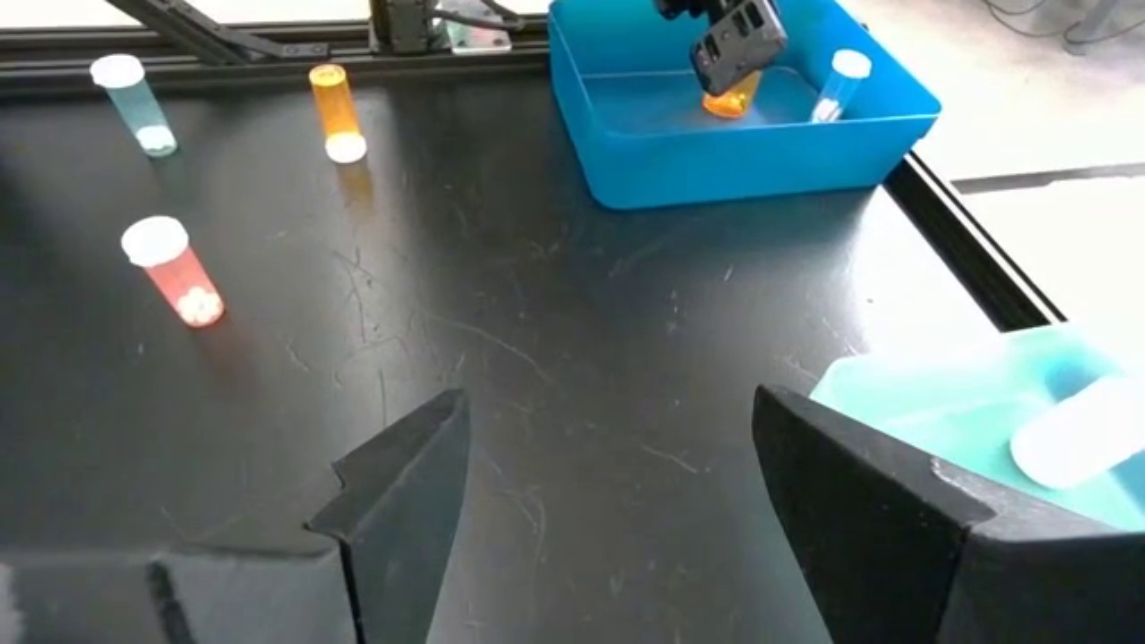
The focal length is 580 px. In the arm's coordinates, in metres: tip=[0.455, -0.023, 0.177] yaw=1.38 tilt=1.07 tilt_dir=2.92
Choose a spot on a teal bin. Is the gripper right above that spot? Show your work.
Teal bin: at (666, 154)
Going straight down, the gripper lands at: (570, 638)
Error right in the picture ≈ 0.057 m
Error up in the picture ≈ 0.265 m
Picture right, in the arm's axes = (cos(yaw), sin(yaw)) = (cos(1.38), sin(1.38)) = (0.190, 0.982)
Picture up, in the arm's axes = (-sin(yaw), cos(yaw)) = (-0.982, 0.190)
Move = error right × picture right + error up × picture up = 0.057 × (0.190, 0.982) + 0.265 × (-0.982, 0.190) = (-0.249, 0.106) m
Target = tip + move = (0.455, -0.023) + (-0.249, 0.106) = (0.206, 0.083) m
Length of the move = √((-0.249)² + 0.106²) = 0.271 m
Lined up (within 0.02 m)? 0.271 ≥ 0.02, so no
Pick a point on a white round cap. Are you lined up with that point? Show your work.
White round cap: at (156, 240)
Going straight down, the gripper lands at: (570, 638)
Error right in the picture ≈ -0.208 m
Error up in the picture ≈ 0.155 m
Picture right, in the arm's axes = (cos(yaw), sin(yaw)) = (cos(1.38), sin(1.38)) = (0.190, 0.982)
Picture up, in the arm's axes = (-sin(yaw), cos(yaw)) = (-0.982, 0.190)
Move = error right × picture right + error up × picture up = -0.208 × (0.190, 0.982) + 0.155 × (-0.982, 0.190) = (-0.192, -0.175) m
Target = tip + move = (0.455, -0.023) + (-0.192, -0.175) = (0.263, -0.198) m
Length of the move = √((-0.192)² + (-0.175)²) = 0.260 m
Lined up (within 0.02 m)? 0.260 ≥ 0.02, so no
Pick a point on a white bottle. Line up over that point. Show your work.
White bottle: at (1083, 437)
Going straight down, the gripper lands at: (570, 638)
Error right in the picture ≈ 0.244 m
Error up in the picture ≈ 0.082 m
Picture right, in the arm's axes = (cos(yaw), sin(yaw)) = (cos(1.38), sin(1.38)) = (0.190, 0.982)
Picture up, in the arm's axes = (-sin(yaw), cos(yaw)) = (-0.982, 0.190)
Move = error right × picture right + error up × picture up = 0.244 × (0.190, 0.982) + 0.082 × (-0.982, 0.190) = (-0.034, 0.255) m
Target = tip + move = (0.455, -0.023) + (-0.034, 0.255) = (0.421, 0.232) m
Length of the move = √((-0.034)² + 0.255²) = 0.257 m
Lined up before the move (within 0.02 m)? 0.257 ≥ 0.02, so no
